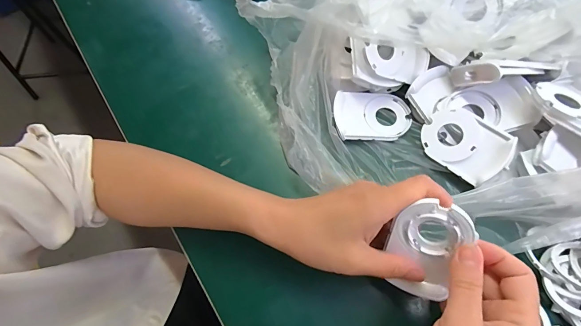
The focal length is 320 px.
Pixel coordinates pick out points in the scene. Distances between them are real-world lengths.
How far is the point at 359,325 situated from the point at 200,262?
15.6 centimetres

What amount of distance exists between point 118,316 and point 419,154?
0.349 metres

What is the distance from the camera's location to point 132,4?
44.4cm

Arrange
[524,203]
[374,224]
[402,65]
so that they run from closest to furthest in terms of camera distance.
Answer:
[374,224], [524,203], [402,65]

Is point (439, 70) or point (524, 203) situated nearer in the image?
point (524, 203)

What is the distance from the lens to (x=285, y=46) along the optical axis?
0.404m

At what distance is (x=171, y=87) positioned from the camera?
0.387 m

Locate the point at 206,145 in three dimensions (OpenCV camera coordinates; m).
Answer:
(-0.094, -0.019, 0.358)

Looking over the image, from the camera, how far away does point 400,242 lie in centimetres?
25.0

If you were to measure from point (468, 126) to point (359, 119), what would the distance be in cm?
10.8

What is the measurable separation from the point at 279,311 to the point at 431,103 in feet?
0.864

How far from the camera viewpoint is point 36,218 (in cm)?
24.9

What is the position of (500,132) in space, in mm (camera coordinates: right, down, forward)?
(205, -30, 315)

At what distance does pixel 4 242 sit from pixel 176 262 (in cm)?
30.9

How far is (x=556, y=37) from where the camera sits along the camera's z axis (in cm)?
31.9

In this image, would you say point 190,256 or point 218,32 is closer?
point 190,256

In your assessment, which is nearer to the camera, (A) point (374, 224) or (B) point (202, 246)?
(A) point (374, 224)

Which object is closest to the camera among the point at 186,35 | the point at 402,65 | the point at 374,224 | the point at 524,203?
the point at 374,224

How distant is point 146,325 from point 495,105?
430mm

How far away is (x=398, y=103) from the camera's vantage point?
0.363 meters

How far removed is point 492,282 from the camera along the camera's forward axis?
0.768 feet

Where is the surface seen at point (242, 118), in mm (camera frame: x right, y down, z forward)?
(-55, -51, 372)

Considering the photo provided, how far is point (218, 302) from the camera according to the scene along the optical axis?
0.981 ft
